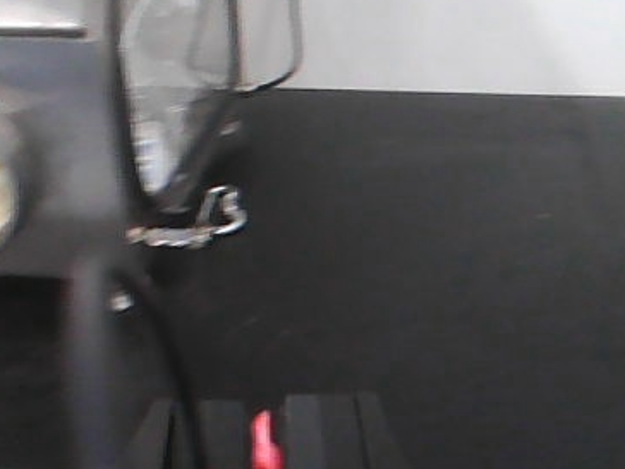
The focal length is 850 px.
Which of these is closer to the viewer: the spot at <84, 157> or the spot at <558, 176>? spot at <84, 157>
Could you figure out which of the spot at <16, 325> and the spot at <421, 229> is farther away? spot at <421, 229>
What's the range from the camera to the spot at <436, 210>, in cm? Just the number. 81.9
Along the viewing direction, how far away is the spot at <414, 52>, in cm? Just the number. 109.2
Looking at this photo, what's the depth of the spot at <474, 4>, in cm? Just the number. 105.2
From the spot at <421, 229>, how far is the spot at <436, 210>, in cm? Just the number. 4.3
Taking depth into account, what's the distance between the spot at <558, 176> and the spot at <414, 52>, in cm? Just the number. 29.9
